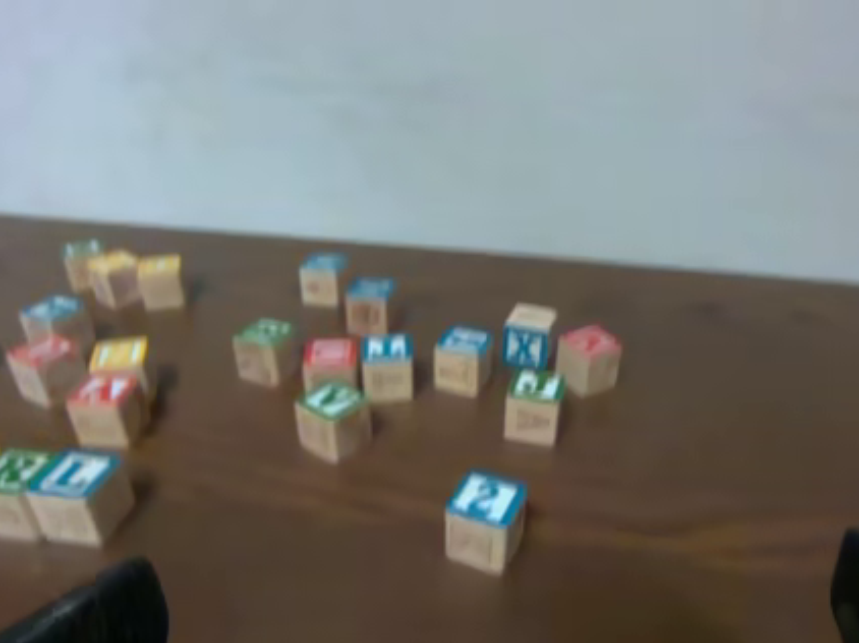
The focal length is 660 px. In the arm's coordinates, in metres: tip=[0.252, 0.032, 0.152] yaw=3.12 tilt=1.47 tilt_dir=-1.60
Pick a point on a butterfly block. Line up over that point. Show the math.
Butterfly block: at (334, 424)
Going straight down, the gripper lands: below the picture
Error right in the picture ≈ -0.075 m
Error up in the picture ≈ 0.224 m
Picture right, in the arm's axes = (cos(yaw), sin(yaw)) = (cos(3.12), sin(3.12)) = (-1.000, 0.022)
Picture up, in the arm's axes = (-sin(yaw), cos(yaw)) = (-0.022, -1.000)
Move = error right × picture right + error up × picture up = -0.075 × (-1.000, 0.022) + 0.224 × (-0.022, -1.000) = (0.070, -0.226) m
New position = tip + move = (0.252, 0.032) + (0.070, -0.226) = (0.322, -0.194) m
Distance to move = √(0.070² + (-0.226)²) = 0.237 m
Already lined up (within 0.02 m)? 0.237 ≥ 0.02, so no
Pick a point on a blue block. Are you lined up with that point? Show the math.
Blue block: at (489, 499)
Going straight down, the gripper lands: below the picture
Error right in the picture ≈ 0.007 m
Error up in the picture ≈ 0.166 m
Picture right, in the arm's axes = (cos(yaw), sin(yaw)) = (cos(3.12), sin(3.12)) = (-1.000, 0.022)
Picture up, in the arm's axes = (-sin(yaw), cos(yaw)) = (-0.022, -1.000)
Move = error right × picture right + error up × picture up = 0.007 × (-1.000, 0.022) + 0.166 × (-0.022, -1.000) = (-0.011, -0.166) m
New position = tip + move = (0.252, 0.032) + (-0.011, -0.166) = (0.241, -0.134) m
Distance to move = √((-0.011)² + (-0.166)²) = 0.166 m
Lined up (within 0.02 m)? 0.166 ≥ 0.02, so no
